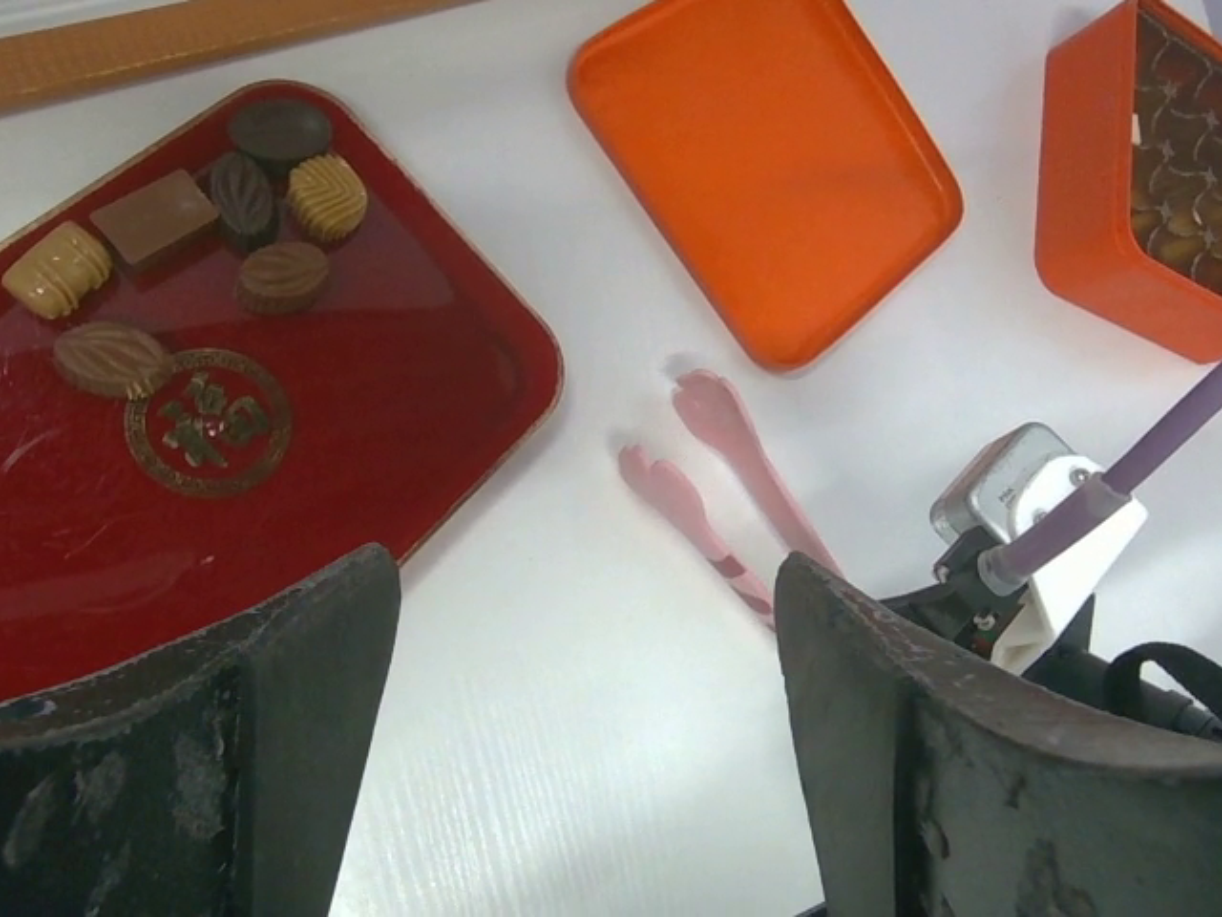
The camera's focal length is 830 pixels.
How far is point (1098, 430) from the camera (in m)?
0.51
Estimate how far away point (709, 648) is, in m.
0.38
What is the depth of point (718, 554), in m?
0.39
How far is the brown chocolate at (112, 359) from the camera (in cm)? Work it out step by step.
True size ≈ 2.5 cm
Edges: (112, 323), (112, 396)
Size in pixels = 396 - 323 = 73 px
Depth = focal length × true size / size in pixels = 830 × 2.5 / 73 = 28.4 cm
